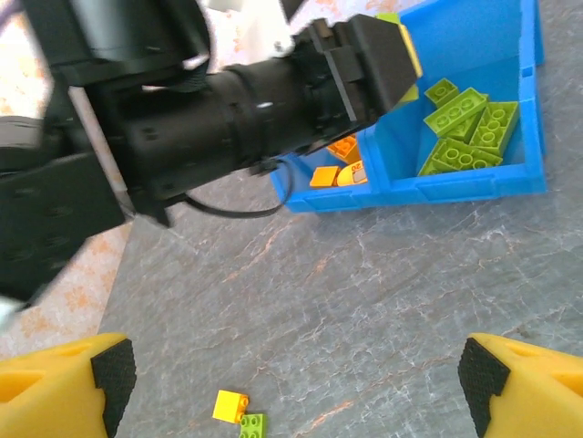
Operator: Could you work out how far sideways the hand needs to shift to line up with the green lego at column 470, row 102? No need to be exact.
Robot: Roughly 205 mm right for the green lego at column 470, row 102.
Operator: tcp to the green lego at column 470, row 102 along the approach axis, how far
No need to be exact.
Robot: Around 363 mm to go.
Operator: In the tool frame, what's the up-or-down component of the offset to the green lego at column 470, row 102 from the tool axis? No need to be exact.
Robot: Target offset 10 mm up.
